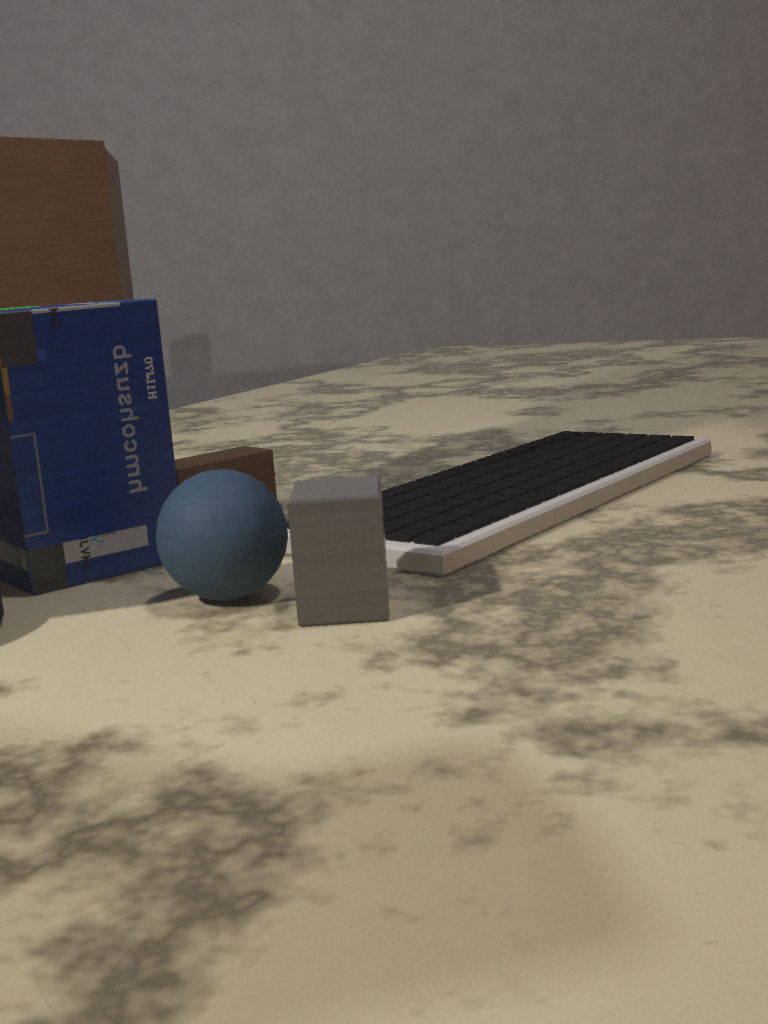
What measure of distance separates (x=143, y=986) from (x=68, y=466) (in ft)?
1.294

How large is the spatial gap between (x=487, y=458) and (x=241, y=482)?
12.11 inches

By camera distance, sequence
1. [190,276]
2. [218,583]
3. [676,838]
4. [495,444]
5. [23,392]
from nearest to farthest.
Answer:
[676,838]
[218,583]
[23,392]
[495,444]
[190,276]

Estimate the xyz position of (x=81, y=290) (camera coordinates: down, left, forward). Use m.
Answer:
(-0.286, 0.390, 1.490)

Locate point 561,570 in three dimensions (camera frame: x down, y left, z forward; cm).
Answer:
(3.1, -9.3, 60.2)

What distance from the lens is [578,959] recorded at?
10.82 inches

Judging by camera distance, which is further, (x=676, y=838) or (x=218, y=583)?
(x=218, y=583)

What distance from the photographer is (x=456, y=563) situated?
61.2 cm

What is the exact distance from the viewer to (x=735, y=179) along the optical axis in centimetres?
421.2

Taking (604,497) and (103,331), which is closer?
(103,331)

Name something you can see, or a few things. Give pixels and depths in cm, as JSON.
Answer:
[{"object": "keyboard", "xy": [520, 494], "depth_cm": 71.4}, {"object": "block", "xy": [339, 551], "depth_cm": 53.1}]

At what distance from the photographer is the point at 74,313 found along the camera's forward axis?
0.619 meters

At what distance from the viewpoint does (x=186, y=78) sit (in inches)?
152.21

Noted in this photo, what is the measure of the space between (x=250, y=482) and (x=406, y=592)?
9.6cm

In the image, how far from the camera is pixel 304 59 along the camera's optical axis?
390.9 centimetres

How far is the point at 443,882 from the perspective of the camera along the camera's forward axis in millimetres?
313

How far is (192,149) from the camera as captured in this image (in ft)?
12.844

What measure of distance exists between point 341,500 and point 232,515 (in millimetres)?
64
